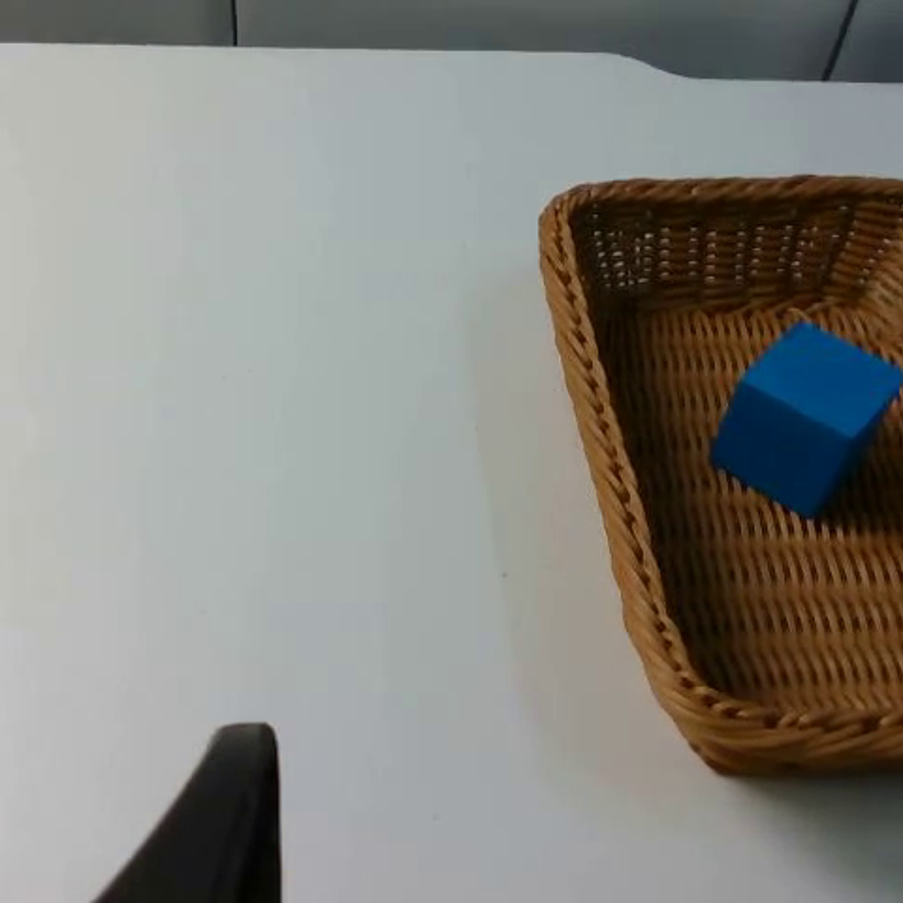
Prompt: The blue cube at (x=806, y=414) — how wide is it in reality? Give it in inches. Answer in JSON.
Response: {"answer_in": 2.2}

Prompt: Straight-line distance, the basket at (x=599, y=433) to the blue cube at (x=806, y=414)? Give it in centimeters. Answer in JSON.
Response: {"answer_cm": 8.3}

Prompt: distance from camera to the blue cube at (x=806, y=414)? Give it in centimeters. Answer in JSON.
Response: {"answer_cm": 46.1}

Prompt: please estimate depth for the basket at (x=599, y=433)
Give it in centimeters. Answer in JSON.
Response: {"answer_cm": 45.7}

